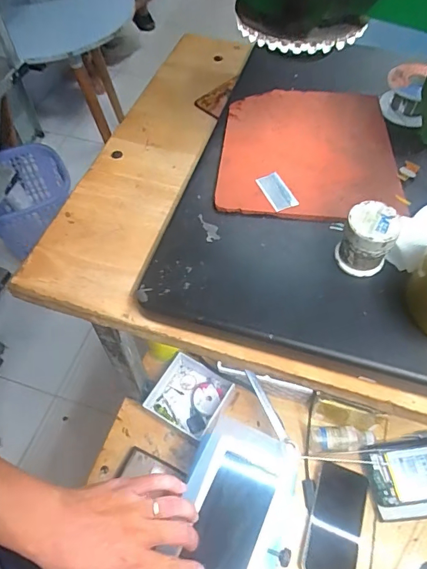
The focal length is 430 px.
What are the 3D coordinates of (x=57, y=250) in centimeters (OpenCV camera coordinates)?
(-12.7, -2.8, 35.3)

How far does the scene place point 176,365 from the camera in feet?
2.293

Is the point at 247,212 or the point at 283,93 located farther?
the point at 283,93

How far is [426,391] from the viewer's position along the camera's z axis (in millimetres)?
277

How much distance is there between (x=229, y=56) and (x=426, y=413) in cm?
42.0

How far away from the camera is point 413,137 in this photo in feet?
1.219

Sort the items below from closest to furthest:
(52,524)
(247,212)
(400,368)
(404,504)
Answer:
1. (400,368)
2. (247,212)
3. (52,524)
4. (404,504)

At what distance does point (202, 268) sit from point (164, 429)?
16.83 inches

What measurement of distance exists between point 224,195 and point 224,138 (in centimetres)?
6.8

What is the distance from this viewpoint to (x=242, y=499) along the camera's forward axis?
48.9 centimetres

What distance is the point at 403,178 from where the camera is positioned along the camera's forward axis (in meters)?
0.348

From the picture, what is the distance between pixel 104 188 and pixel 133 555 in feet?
1.111

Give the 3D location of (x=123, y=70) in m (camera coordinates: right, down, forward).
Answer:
(-0.453, -1.082, 2.181)

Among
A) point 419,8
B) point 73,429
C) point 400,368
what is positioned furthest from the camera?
point 73,429

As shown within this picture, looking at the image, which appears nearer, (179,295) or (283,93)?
(179,295)

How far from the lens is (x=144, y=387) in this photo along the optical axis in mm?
685

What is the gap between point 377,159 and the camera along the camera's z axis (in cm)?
35.5

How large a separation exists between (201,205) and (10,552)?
0.347m

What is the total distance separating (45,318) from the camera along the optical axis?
5.043ft

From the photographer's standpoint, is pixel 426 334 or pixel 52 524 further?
pixel 52 524

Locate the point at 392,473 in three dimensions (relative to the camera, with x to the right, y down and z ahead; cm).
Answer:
(25.2, 26.6, 60.7)

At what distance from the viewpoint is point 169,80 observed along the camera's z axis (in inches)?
18.79

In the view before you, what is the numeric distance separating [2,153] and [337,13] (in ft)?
5.200
